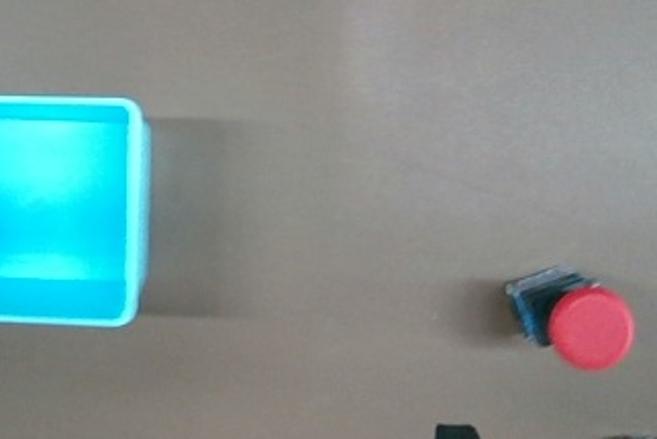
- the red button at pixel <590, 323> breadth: 38 mm.
